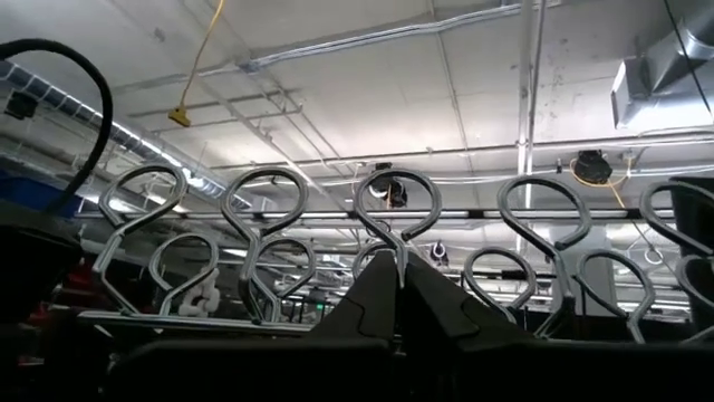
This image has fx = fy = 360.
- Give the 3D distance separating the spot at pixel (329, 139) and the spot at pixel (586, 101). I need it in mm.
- 2338 mm.
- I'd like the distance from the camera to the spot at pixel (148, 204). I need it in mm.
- 4752 mm.
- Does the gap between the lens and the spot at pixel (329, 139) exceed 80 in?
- Yes.
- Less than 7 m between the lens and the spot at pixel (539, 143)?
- Yes.
